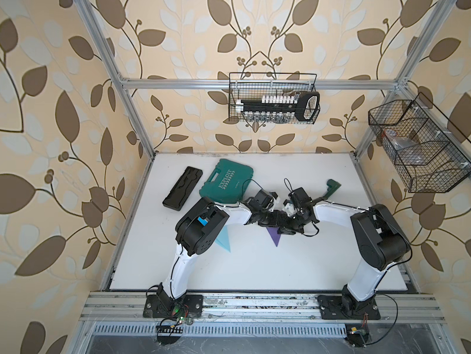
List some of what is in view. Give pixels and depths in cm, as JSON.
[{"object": "aluminium base rail front", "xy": [415, 307], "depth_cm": 75.5}, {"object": "black foam tool tray", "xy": [178, 195], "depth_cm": 103.5}, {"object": "green plastic tool case", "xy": [227, 181], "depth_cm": 104.3}]
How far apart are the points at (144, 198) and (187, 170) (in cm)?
24.7
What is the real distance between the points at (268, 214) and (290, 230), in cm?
10.1
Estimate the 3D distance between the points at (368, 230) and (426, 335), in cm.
52.8
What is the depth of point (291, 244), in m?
0.885
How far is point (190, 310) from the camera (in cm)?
73.7
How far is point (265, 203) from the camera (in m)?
0.815
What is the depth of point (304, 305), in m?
0.752
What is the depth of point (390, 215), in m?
0.518
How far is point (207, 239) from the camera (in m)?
0.536
